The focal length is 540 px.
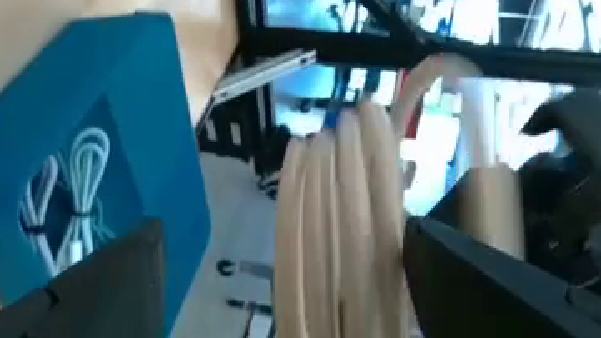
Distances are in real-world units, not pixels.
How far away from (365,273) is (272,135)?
0.795 m

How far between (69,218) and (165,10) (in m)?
0.229

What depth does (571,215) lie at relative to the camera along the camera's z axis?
16.3cm

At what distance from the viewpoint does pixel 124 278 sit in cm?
7.7

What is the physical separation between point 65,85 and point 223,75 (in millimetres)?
409

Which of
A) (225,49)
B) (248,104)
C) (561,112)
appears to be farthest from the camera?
(248,104)

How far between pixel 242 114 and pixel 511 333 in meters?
0.773

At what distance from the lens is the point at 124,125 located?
1.432ft

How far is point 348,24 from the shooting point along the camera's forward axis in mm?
711

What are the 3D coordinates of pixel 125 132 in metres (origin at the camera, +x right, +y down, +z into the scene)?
(-0.148, -0.031, 0.442)

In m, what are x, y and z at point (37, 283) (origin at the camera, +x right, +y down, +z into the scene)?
(-0.147, 0.064, 0.287)

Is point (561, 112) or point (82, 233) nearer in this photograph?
point (561, 112)

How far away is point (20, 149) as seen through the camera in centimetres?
25.8

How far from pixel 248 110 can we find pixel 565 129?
69.2 cm

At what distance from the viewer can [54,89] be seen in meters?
0.294

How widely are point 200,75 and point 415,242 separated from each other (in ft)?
1.785

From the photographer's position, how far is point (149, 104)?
0.418 m

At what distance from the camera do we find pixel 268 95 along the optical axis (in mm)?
871

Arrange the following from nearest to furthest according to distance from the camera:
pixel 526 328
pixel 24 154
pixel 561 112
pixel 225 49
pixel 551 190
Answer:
1. pixel 526 328
2. pixel 561 112
3. pixel 551 190
4. pixel 24 154
5. pixel 225 49

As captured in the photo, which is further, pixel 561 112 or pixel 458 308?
pixel 561 112

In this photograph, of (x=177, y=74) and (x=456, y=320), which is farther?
(x=177, y=74)

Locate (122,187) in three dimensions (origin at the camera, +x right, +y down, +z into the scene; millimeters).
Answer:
(-160, 16, 468)

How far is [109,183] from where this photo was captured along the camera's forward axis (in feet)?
1.453
